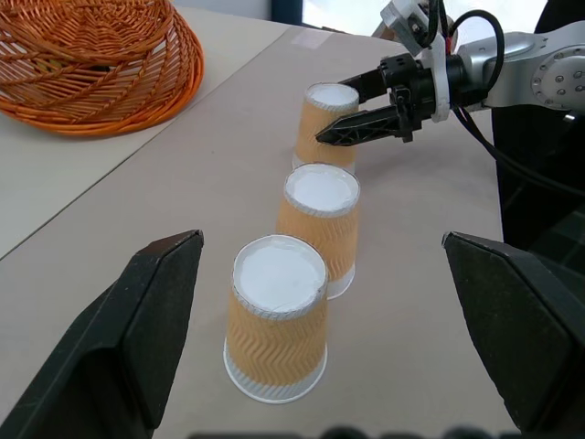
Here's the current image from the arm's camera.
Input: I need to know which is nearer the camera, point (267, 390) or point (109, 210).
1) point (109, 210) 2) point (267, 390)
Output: 2
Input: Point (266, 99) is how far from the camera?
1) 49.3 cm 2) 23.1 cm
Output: 1
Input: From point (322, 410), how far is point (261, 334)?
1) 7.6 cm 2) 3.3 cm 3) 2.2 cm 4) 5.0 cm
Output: 1
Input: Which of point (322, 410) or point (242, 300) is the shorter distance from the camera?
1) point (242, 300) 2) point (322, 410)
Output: 1
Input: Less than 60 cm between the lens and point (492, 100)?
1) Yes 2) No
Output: 1
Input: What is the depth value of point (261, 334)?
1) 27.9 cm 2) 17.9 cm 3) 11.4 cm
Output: 2
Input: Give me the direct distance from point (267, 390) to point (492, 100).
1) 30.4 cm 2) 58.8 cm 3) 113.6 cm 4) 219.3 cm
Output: 1
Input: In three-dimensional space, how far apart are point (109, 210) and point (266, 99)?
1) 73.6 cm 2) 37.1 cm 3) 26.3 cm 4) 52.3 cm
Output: 3
